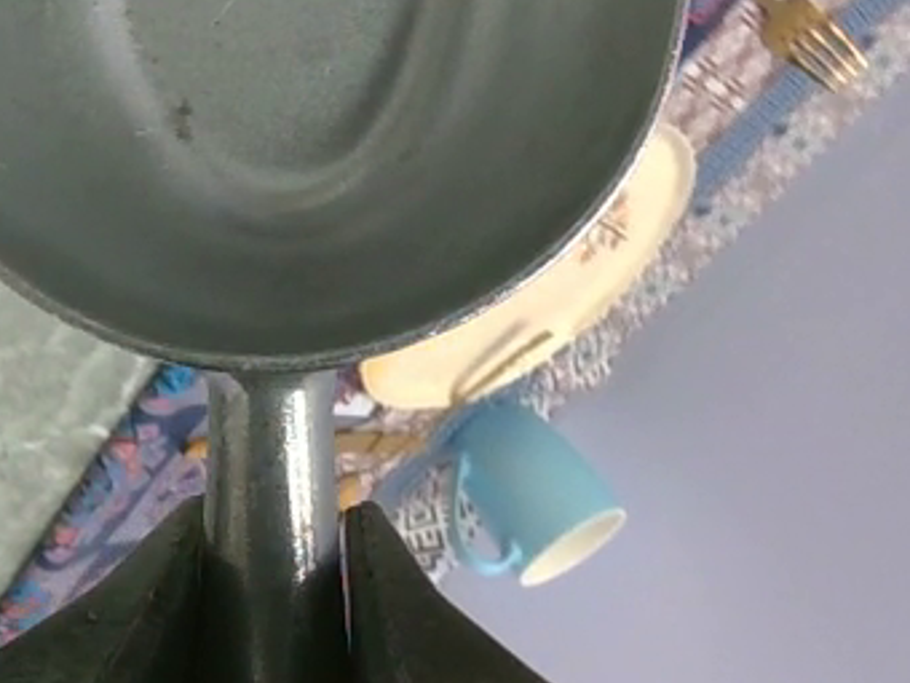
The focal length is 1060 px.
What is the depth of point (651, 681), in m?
0.719
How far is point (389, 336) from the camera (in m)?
0.127
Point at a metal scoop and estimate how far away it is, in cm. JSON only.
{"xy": [263, 52], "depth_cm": 14.4}
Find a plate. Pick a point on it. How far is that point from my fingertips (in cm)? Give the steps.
Where the fingertips would meet: pixel (280, 520), depth ≈ 14.9 cm
Plate: pixel (472, 360), depth ≈ 60.6 cm
Ahead = object depth - fingertip depth = 60.6 - 14.9 = 45.7 cm
Right of the fingertips ≈ 9.4 cm
Down from the fingertips ≈ -3.5 cm
Distance = sqrt(ahead^2 + right^2 + down^2) = sqrt(45.7^2 + 9.4^2 + (-3.5)^2) = 46.8 cm
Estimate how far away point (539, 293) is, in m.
0.586
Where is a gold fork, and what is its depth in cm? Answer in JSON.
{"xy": [798, 30], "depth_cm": 52.4}
